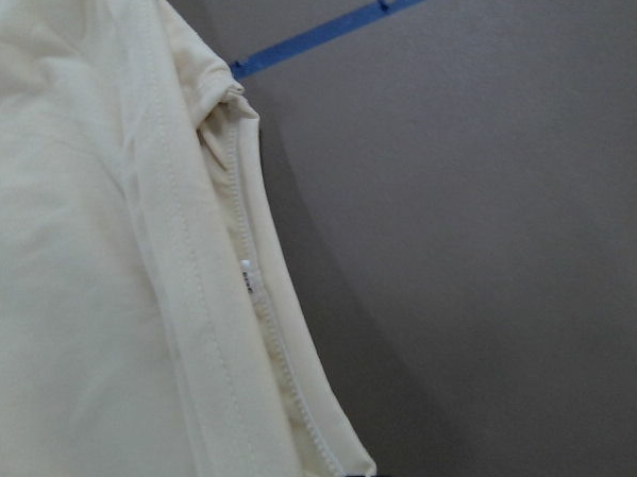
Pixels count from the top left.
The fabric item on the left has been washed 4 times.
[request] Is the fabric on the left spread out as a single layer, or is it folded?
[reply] The fabric is folded, with layered edges.
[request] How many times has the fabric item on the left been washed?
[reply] 4 times
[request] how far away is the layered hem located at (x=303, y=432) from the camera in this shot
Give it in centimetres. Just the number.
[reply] 18.1
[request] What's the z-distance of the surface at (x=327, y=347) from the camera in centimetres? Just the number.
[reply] 21.0
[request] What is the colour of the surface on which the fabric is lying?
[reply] The surface is grey.
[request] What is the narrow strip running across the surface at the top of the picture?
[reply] It is a strip of blue tape.
